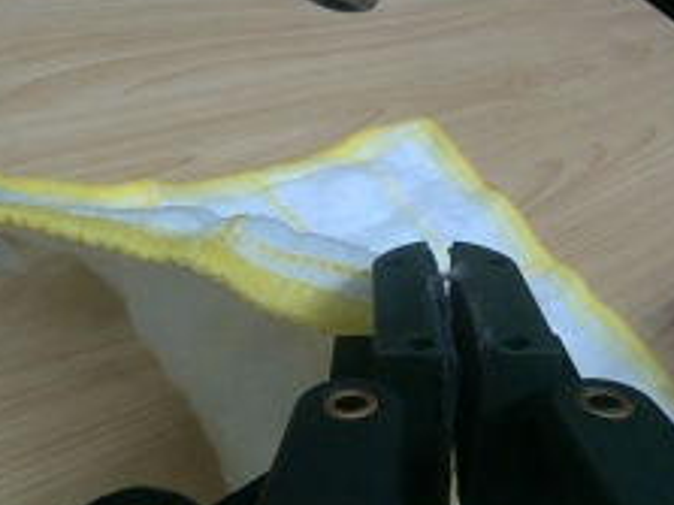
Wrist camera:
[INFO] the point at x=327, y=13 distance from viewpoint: 36.7 centimetres
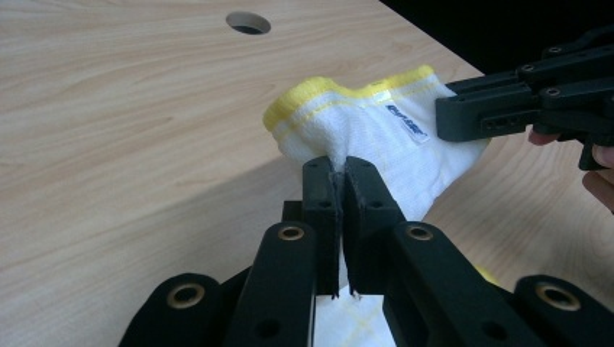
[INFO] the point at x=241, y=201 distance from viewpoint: 20.6 centimetres
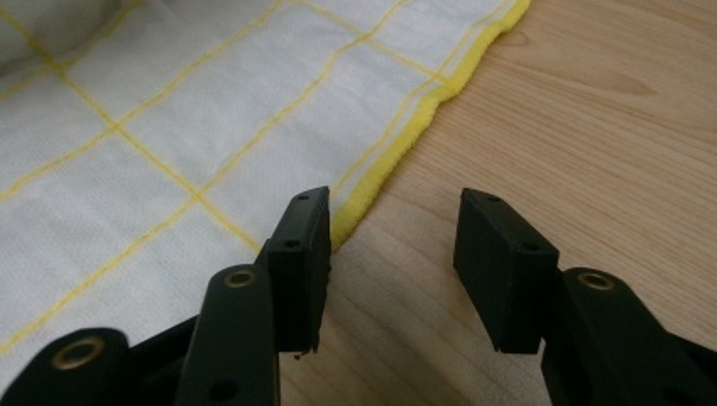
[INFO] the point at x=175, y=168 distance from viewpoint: 12.7 centimetres
